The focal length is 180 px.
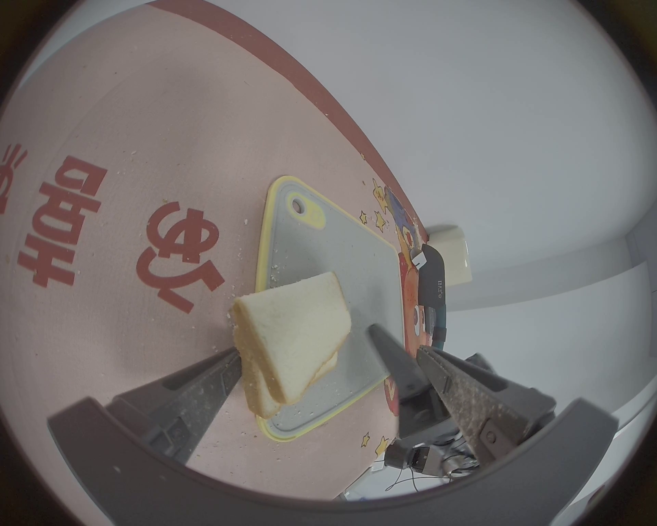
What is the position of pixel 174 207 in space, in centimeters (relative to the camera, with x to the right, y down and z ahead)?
(-7.9, -2.8, 7.3)

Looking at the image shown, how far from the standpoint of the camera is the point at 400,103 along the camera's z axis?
0.847 ft

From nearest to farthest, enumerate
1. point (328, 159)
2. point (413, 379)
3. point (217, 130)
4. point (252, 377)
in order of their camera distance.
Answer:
point (252, 377), point (217, 130), point (413, 379), point (328, 159)

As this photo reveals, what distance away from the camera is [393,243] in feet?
1.028

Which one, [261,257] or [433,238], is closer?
[261,257]

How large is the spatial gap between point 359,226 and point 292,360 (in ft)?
0.576

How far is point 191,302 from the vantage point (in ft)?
0.243

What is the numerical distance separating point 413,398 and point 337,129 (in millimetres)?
349

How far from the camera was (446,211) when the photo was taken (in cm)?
56.9

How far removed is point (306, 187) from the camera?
15.2 cm

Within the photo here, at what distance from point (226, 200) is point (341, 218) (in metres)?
0.118

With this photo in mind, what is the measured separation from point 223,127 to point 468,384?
199mm

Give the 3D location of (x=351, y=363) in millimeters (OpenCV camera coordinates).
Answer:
(23, 97, 157)

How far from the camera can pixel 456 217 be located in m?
0.595

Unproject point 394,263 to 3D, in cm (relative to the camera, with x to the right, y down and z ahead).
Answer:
(11.3, 0.3, 29.0)

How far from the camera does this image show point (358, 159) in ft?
0.889

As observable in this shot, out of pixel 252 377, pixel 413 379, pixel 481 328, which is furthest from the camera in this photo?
pixel 481 328

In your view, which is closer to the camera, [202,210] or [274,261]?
[202,210]

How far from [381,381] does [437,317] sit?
228mm

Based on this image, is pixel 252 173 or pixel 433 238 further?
pixel 433 238

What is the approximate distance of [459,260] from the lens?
2.021 feet

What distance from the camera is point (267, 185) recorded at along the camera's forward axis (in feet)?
0.400

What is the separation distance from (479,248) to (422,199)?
2.043ft
